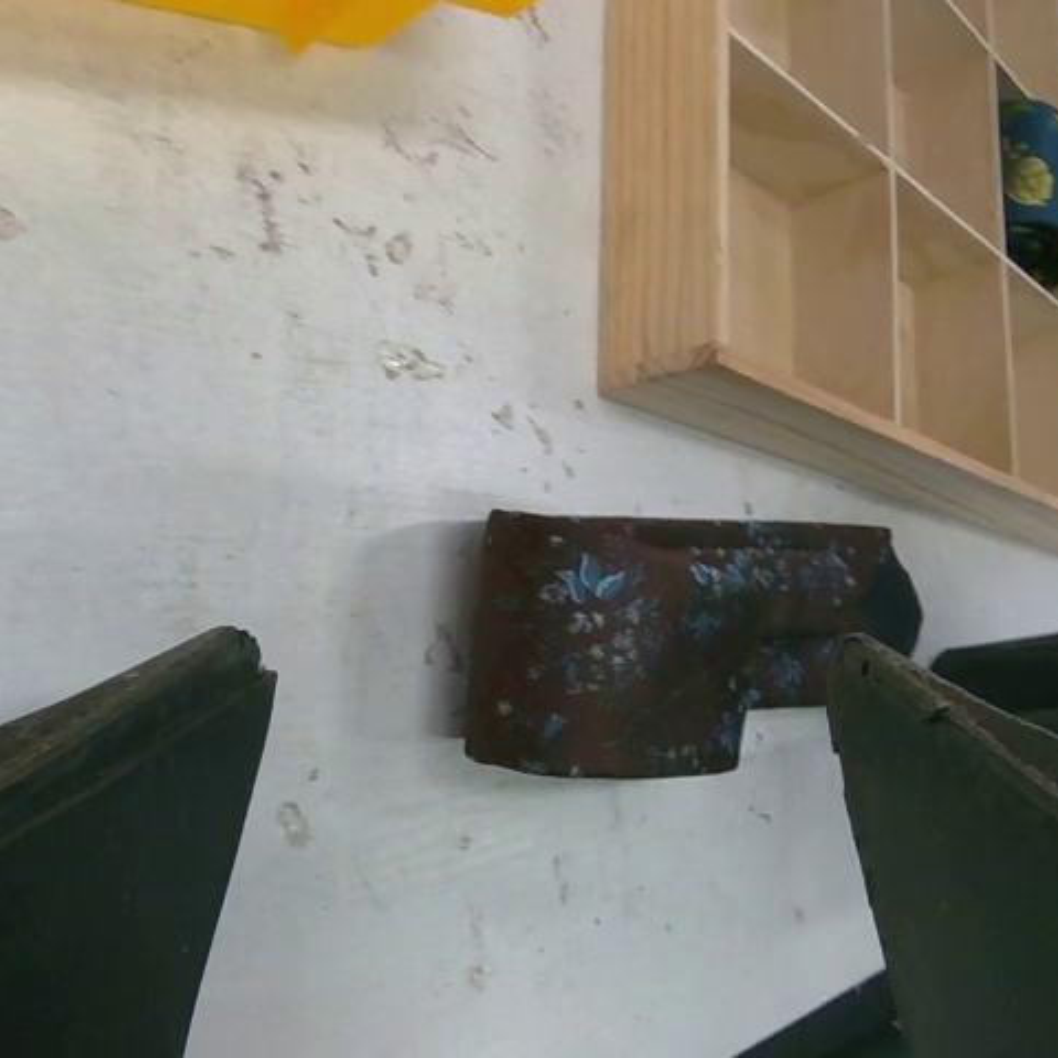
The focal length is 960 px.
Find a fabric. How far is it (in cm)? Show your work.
Position in the image: (1043, 142)
Opposite edges: (1045, 105), (1051, 286)
Size in the image = √((1051 - 1045)² + (286 - 105)²) = 181 px
Actual size ≈ 9.0 cm
Depth = focal length × actual size / size in the image = 960 × 9.0 / 181 = 47.7 cm
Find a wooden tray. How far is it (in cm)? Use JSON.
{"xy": [829, 329], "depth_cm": 38.4}
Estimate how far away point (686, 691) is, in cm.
25.2
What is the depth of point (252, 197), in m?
0.234
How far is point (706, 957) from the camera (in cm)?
32.6
